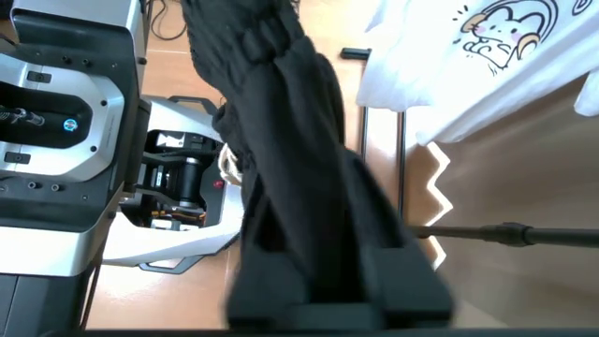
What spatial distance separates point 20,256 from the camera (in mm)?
290

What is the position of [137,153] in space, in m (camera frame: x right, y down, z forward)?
(-0.241, -0.020, 0.456)

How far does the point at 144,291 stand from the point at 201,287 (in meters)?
0.221

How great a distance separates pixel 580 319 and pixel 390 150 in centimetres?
76.2

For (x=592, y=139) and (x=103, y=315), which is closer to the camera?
(x=592, y=139)

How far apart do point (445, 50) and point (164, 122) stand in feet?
2.375

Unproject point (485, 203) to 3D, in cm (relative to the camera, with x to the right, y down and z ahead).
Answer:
(58.0, 11.1, 92.2)

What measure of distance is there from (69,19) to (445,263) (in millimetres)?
1302

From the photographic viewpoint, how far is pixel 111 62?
1.263ft

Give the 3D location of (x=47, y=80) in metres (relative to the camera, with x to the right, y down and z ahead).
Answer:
(-0.276, -0.097, 0.330)

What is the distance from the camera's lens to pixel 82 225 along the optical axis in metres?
0.321

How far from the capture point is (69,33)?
359 millimetres

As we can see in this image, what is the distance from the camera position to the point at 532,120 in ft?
2.283

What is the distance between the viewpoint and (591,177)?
56.3 centimetres

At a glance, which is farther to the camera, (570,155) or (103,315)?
(103,315)

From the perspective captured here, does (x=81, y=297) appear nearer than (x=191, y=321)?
Yes

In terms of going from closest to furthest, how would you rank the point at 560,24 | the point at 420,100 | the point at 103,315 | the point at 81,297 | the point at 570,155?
1. the point at 81,297
2. the point at 560,24
3. the point at 570,155
4. the point at 420,100
5. the point at 103,315

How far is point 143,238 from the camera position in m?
0.847

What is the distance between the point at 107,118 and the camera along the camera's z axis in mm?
349

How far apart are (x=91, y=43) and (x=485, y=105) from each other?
71.2 centimetres

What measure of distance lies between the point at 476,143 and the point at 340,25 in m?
0.831

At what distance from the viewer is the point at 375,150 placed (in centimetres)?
123.2

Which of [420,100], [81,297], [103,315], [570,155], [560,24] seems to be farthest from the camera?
[103,315]
